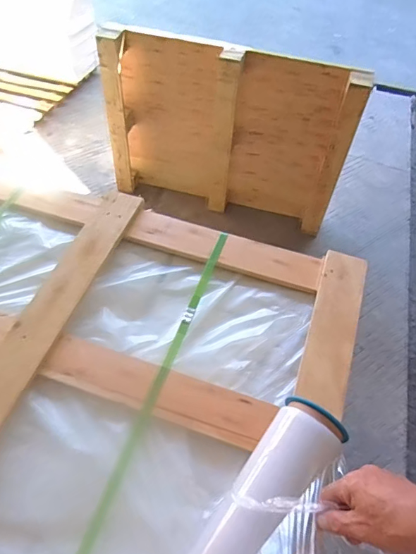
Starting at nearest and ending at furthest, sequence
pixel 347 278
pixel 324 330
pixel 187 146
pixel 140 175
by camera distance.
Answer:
pixel 324 330 → pixel 347 278 → pixel 187 146 → pixel 140 175

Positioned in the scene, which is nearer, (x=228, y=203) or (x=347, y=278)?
(x=347, y=278)

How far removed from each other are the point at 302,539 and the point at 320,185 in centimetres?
167.4

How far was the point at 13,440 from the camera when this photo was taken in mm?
631

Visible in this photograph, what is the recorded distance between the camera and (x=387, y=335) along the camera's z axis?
1.70 metres

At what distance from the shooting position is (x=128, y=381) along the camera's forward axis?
2.234 feet

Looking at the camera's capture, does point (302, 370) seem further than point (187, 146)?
No

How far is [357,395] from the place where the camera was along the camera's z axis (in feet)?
5.05

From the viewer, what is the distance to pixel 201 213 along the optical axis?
2.08 meters

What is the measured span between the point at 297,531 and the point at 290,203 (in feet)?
5.72

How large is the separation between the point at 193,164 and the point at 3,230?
4.246 feet

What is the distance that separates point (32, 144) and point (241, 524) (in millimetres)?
2500

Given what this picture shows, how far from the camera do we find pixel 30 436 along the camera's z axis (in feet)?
2.09

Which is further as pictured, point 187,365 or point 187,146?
point 187,146

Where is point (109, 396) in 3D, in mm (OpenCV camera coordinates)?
(-157, 191, 668)

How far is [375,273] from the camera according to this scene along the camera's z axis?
1.87 metres

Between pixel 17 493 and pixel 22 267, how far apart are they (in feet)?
1.36

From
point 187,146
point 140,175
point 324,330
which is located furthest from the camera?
point 140,175

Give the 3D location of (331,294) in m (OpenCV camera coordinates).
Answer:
(0.231, 0.032, 0.779)

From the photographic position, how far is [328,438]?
53.6 centimetres

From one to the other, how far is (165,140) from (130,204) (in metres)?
1.28

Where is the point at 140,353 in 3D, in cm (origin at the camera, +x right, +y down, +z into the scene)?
(-11.5, 13.1, 71.2)

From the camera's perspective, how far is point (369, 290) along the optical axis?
1.81m
